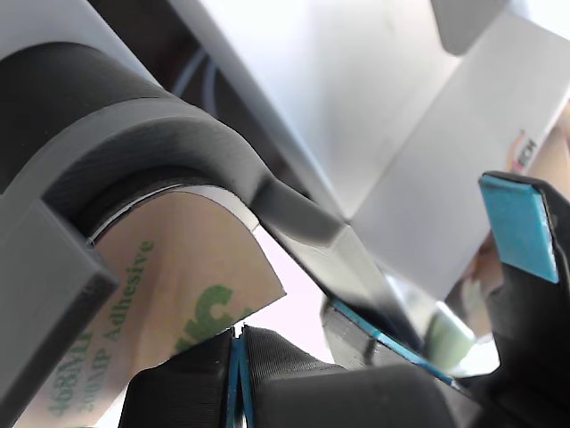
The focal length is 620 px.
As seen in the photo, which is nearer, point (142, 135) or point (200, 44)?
point (142, 135)

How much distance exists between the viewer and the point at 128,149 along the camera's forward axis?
10.3cm

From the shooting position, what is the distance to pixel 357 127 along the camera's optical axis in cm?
32.5

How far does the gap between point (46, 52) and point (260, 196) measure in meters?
0.064

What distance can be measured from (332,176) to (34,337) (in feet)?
0.858

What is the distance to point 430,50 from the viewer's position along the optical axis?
1.112ft

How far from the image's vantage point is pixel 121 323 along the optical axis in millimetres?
113

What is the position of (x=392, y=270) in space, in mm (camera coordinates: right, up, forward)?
(55, -24, 345)

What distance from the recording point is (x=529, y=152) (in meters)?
0.333

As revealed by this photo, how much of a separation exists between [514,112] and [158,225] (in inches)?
11.50

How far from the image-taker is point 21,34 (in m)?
0.130

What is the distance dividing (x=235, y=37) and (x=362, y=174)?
0.455 ft

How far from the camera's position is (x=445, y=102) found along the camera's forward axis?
1.197 feet

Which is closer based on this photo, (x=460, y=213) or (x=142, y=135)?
(x=142, y=135)

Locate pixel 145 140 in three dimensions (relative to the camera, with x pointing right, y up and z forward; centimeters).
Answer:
(-2.6, 1.5, 10.5)

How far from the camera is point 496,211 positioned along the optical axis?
17.9 cm

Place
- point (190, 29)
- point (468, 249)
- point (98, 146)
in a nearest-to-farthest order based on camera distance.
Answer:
point (98, 146), point (190, 29), point (468, 249)

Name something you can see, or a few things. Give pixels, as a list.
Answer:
- tan protective film [170, 295]
